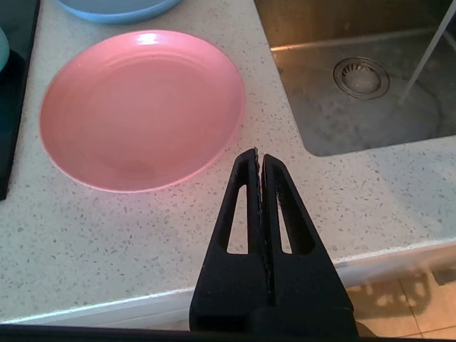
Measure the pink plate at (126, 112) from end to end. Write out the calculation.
Physical span ≈ 20.7 cm
Endpoints: (39, 123), (245, 99)
Apparent span = √((245 − 39)² + (123 − 99)²) = 207 px
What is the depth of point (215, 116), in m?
0.321
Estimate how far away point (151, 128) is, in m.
0.333
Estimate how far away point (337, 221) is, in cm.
28.1
